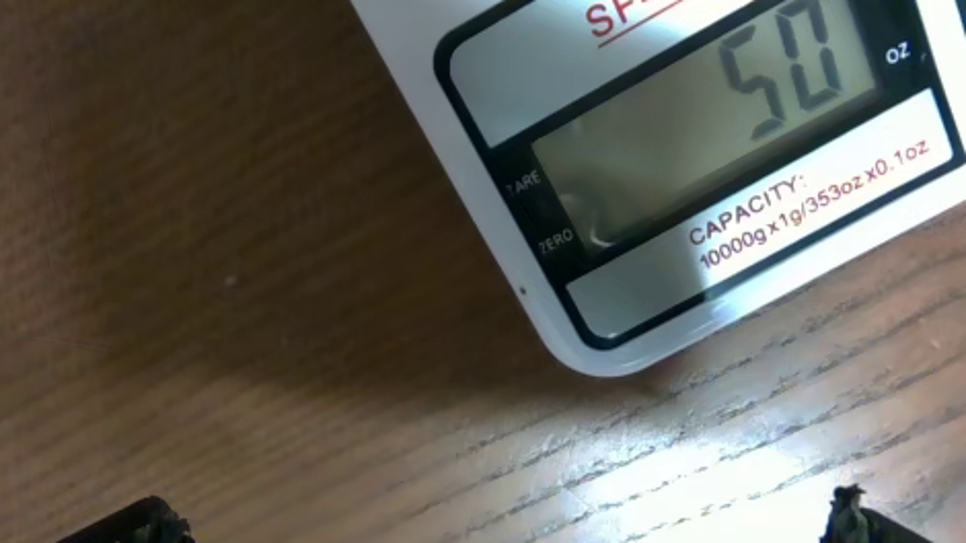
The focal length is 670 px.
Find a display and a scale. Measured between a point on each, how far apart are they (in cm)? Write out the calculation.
Display: pixel (777, 77), depth: about 10.1 cm
Scale: pixel (708, 107), depth: about 10.2 cm
Gap in the image plane: about 1.1 cm
Depth gap = 10.2 - 10.1 = 0.1 cm
Distance = sqrt(gap in the image plane^2 + depth gap^2) = sqrt(1.1^2 + 0.1^2) = 1.1 cm
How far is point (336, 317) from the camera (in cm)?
12.9
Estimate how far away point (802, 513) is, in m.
0.14
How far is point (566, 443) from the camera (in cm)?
13.4
